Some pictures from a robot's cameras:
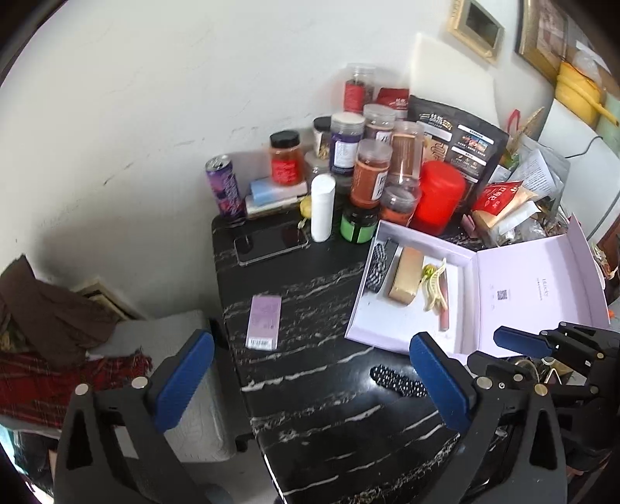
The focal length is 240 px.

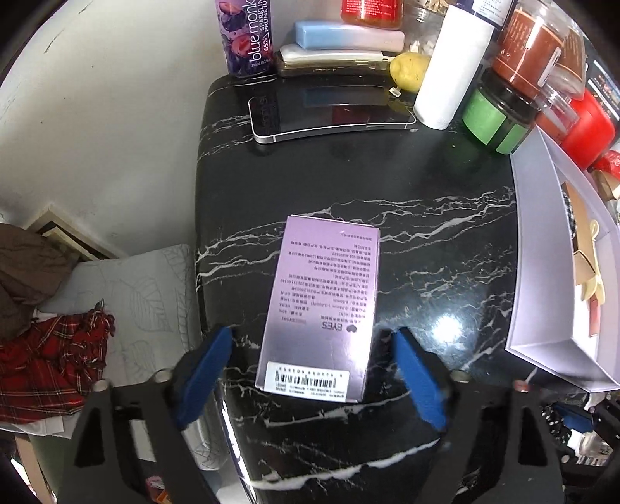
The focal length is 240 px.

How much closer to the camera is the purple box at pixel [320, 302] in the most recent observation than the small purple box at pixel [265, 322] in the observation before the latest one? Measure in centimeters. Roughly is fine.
26 centimeters
